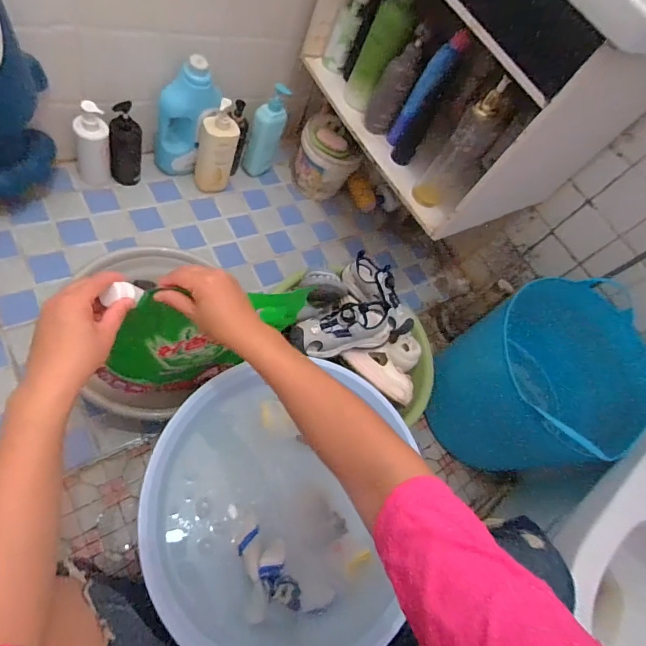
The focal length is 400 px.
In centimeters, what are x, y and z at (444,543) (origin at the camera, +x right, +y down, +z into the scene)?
(8.3, 15.2, 27.7)

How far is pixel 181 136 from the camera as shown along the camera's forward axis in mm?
982

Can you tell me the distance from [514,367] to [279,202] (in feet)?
2.723

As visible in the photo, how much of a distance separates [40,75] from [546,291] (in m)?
1.248

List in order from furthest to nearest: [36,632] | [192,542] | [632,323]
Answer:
[632,323]
[192,542]
[36,632]

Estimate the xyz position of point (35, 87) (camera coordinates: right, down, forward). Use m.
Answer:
(-0.553, -0.452, 0.776)

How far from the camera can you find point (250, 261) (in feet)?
3.493

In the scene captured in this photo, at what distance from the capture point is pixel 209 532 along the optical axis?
51.1 cm

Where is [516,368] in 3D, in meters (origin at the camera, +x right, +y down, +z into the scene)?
(0.545, 0.128, 1.136)

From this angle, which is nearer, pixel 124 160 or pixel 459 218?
pixel 459 218

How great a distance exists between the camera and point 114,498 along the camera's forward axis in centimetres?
72.4

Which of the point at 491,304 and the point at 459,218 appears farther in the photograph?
the point at 491,304

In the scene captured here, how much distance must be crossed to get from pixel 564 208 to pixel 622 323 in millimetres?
325

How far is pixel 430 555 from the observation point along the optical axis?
0.276 meters

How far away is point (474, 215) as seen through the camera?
781 mm

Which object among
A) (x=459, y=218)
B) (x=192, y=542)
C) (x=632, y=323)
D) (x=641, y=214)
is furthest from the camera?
(x=632, y=323)

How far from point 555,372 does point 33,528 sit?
1146mm

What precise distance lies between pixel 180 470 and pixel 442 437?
0.836m

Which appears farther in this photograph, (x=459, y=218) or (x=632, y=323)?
(x=632, y=323)

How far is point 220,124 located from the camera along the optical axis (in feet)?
3.060

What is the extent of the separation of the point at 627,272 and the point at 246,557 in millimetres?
1036

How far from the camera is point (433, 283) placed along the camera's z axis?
1.311 meters

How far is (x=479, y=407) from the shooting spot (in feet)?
3.757
